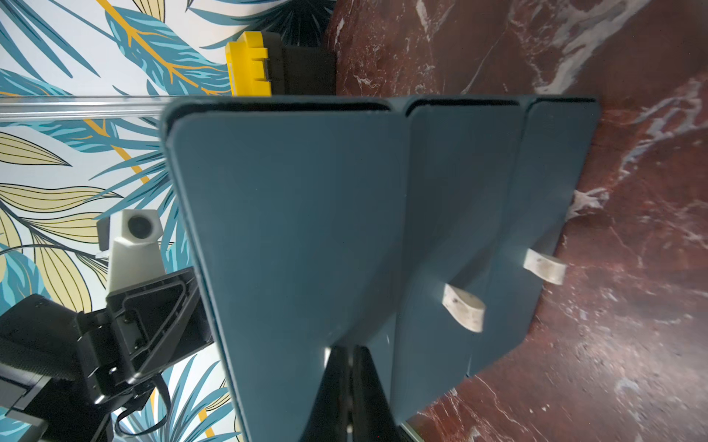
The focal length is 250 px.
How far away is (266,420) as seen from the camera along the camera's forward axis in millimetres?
107

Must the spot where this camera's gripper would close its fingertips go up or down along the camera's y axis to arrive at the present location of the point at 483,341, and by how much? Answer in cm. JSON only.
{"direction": "down", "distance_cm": 3.4}

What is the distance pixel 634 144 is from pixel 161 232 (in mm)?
383

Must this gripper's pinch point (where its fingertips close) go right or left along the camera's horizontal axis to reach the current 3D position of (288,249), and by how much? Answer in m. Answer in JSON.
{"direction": "left", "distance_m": 0.021}

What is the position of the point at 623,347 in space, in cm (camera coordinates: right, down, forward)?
(18.0, 7.9, 16.2)

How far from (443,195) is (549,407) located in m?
0.230

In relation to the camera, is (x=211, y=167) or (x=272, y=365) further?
(x=272, y=365)

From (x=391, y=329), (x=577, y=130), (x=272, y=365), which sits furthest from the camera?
(x=577, y=130)

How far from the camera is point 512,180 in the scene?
133 millimetres

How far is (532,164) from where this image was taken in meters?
0.137

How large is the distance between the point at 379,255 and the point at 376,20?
0.350 m

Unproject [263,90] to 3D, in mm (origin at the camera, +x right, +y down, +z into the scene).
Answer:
(-137, -192, 404)

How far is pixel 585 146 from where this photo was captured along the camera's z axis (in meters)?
0.156

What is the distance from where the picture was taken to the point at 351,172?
0.088m

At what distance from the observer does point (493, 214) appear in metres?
0.135

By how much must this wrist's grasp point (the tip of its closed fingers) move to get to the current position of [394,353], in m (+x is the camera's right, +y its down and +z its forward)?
(0.024, 0.018, 0.039)

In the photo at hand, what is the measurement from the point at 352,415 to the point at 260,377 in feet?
0.153

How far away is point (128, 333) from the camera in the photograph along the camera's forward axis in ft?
0.637

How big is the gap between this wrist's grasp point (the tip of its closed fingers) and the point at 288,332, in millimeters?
25

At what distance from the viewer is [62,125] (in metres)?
0.549

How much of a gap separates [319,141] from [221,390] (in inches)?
29.15

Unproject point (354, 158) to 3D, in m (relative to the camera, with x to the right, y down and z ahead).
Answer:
(0.002, -0.019, 0.086)

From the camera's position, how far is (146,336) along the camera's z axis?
7.80 inches

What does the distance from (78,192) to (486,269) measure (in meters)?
0.796

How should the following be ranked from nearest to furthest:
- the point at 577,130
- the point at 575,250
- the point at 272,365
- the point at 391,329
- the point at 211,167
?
the point at 211,167 → the point at 272,365 → the point at 391,329 → the point at 577,130 → the point at 575,250

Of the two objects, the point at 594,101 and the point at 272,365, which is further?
the point at 594,101
